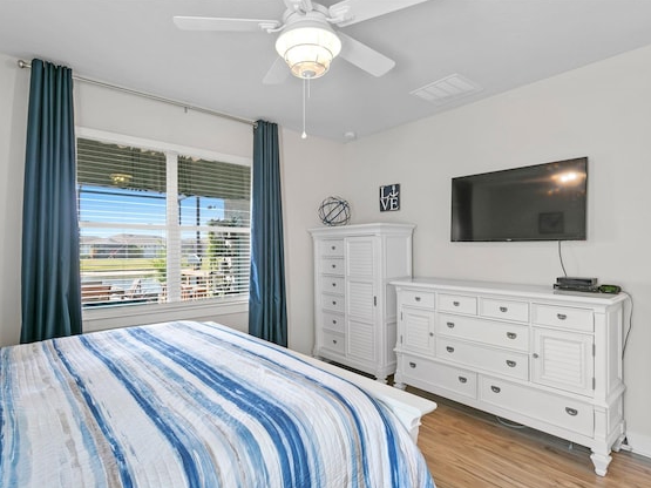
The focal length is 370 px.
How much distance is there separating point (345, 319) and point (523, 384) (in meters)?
1.68

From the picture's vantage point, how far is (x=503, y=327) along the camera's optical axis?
253 cm

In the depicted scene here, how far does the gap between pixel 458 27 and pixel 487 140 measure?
1199mm

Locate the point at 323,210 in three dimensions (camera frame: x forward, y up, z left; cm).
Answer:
(419, 38, 3)

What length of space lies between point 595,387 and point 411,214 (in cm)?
203

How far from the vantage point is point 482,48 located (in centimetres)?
233

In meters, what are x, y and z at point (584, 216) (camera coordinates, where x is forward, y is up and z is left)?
(2.48, 0.18, -1.73)

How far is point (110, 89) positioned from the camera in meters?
2.85

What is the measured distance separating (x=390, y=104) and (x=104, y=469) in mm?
3116

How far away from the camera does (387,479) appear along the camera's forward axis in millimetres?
1248

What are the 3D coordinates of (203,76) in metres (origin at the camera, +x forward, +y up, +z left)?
(2.70, 1.22, 0.89)

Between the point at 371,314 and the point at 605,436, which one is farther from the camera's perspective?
the point at 371,314

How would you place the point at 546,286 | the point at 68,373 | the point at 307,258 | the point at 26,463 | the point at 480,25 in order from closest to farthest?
the point at 26,463, the point at 68,373, the point at 480,25, the point at 546,286, the point at 307,258

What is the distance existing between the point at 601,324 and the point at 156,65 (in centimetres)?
323

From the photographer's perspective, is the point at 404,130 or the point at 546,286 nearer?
the point at 546,286

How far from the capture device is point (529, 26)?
6.92ft

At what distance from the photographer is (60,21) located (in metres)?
2.08

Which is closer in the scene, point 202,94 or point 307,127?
point 202,94

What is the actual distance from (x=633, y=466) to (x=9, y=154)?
435 cm

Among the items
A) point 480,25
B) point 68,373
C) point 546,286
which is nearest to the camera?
point 68,373

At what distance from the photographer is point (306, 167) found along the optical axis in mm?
4065

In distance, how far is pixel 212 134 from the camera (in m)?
3.42

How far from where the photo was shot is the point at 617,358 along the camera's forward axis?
2.33m
